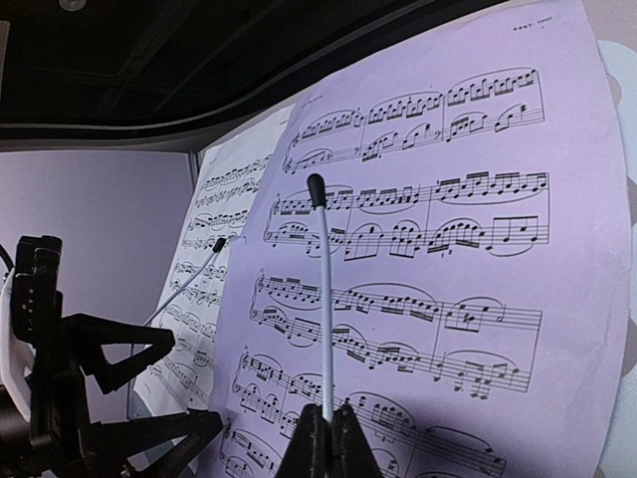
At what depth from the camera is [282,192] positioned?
0.203 metres

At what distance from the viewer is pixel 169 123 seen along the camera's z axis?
113.34 inches

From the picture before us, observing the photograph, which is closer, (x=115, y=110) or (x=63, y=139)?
(x=63, y=139)

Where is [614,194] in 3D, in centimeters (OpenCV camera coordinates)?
(9.0, -1.3, 7.7)

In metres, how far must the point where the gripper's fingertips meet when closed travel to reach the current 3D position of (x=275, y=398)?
0.072

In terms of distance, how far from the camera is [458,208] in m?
0.120

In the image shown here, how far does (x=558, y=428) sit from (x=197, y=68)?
120.97 inches

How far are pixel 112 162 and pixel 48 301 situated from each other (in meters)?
0.764

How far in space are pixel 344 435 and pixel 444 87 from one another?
146mm

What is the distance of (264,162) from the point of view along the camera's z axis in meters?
0.254

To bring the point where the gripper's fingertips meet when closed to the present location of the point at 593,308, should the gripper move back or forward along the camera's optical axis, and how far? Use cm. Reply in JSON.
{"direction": "back", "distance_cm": 1.8}

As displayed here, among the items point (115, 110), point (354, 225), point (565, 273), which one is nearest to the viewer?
point (565, 273)

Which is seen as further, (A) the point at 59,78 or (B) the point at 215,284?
(A) the point at 59,78

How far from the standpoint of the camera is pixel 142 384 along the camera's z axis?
0.295 m

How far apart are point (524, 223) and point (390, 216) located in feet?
0.191

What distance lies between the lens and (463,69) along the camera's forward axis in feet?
0.442

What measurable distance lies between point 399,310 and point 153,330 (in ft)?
0.617

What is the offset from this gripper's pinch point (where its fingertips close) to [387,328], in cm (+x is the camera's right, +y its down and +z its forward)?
(2.3, -2.0, 3.3)

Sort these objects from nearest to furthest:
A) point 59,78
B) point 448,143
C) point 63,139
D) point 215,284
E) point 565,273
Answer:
1. point 565,273
2. point 448,143
3. point 215,284
4. point 59,78
5. point 63,139

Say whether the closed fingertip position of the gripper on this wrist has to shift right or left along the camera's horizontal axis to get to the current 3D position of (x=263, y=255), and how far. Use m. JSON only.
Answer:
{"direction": "left", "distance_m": 0.037}

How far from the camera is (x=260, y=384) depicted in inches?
6.50

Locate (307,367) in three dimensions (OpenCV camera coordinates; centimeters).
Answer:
(-0.8, 6.0, 14.7)

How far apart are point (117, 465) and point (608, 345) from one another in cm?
19.7

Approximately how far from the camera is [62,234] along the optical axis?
2.004 ft

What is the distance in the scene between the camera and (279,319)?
17.1 centimetres

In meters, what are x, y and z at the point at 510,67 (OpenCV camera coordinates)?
(0.080, -0.072, 0.116)

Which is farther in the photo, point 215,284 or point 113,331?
point 215,284
